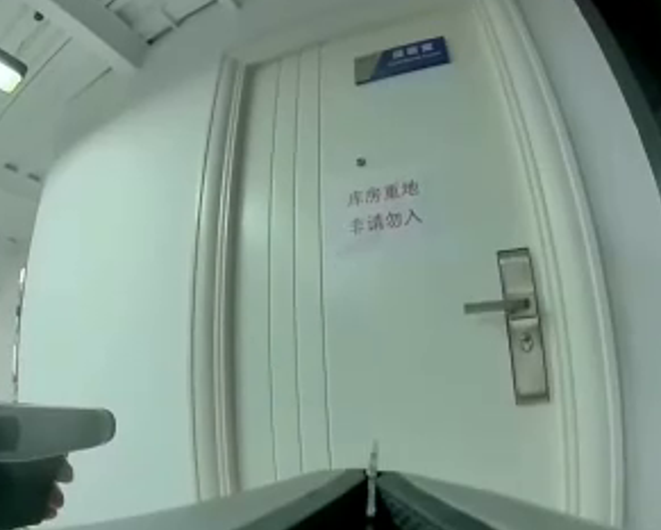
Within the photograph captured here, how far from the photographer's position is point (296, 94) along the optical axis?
3.553ft

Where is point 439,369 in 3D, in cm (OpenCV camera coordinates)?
(23.0, 22.2, 67.9)

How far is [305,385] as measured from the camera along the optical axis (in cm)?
81.0

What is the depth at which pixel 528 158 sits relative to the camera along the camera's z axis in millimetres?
680

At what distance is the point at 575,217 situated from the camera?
58.5 centimetres

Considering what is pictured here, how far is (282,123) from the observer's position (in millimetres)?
1071

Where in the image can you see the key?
[371, 465]

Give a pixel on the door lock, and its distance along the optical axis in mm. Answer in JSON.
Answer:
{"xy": [516, 324], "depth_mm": 627}

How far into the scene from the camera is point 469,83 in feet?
2.687

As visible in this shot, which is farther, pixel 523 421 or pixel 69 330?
pixel 69 330

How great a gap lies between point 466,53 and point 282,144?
60.4 cm

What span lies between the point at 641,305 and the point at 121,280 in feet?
5.023

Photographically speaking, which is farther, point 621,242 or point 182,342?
point 182,342

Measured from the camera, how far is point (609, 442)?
0.451 meters

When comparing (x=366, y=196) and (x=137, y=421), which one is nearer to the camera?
(x=366, y=196)

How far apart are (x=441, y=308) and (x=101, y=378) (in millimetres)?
1215

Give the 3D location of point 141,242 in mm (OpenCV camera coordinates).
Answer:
(-682, -88, 1182)

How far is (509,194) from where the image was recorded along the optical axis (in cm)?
70.1

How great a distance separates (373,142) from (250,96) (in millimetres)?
566
